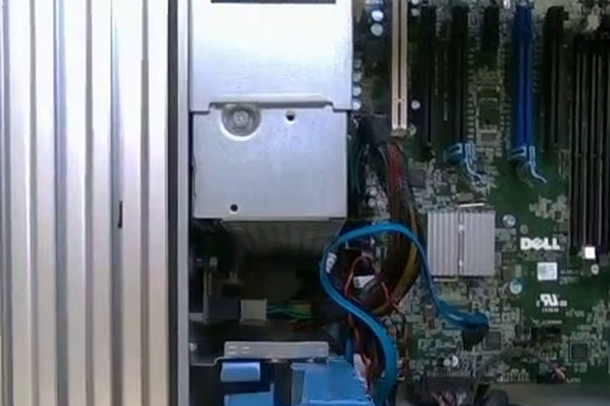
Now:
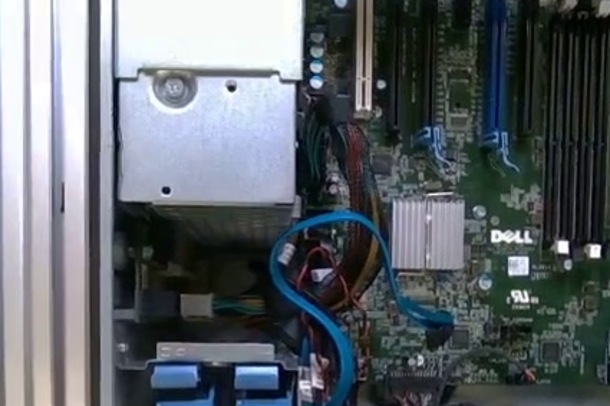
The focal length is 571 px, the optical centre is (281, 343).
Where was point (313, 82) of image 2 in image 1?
[355, 105]
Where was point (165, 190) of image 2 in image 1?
[233, 207]
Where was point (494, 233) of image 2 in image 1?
[523, 240]
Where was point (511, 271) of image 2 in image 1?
[540, 276]
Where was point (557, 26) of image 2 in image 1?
[581, 46]
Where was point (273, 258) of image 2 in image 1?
[322, 266]
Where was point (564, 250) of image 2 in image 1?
[591, 255]
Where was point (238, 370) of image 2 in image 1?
[295, 366]
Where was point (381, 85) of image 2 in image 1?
[415, 105]
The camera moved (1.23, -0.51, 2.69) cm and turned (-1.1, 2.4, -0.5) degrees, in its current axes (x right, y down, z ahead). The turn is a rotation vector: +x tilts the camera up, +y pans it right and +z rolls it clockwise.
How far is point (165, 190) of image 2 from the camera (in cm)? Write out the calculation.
Match in image 1: (233, 207)
Lens distortion: small
With the camera's turn undone = (233, 207) rotated by (1.1, -2.4, 0.5) degrees = (210, 194)
Parallax in x = 210 - 165 = 45 px
Pixels from centre = 210 - 281 = -71 px
Depth = (focal length * move right - pixels from centre * move ahead) / parallax = (571 * 1.23 - (-71) * 2.69) / 45 = (702.33 - (-190.99)) / 45 = 893.32 / 45 = 19.9 cm
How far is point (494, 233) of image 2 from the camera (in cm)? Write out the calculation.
Match in image 1: (523, 240)
Lens distortion: small
With the camera's turn undone = (523, 240) rotated by (1.1, -2.4, 0.5) degrees = (497, 232)
Parallax in x = 497 - 494 = 3 px, too small to triangulate
Estimated depth ≈ 34.9 cm
